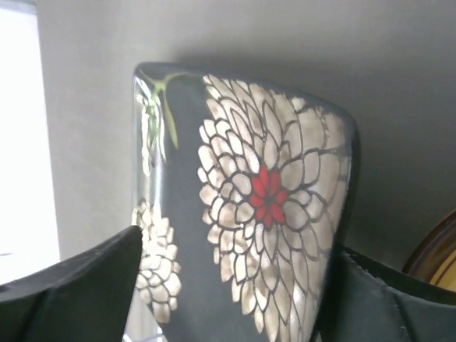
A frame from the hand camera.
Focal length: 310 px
Report fingertip-to-yellow plate at x=445, y=259 range.
[A] 0.5 inches [B] 3.6 inches [C] 1.9 inches [D] 1.0 inches
B

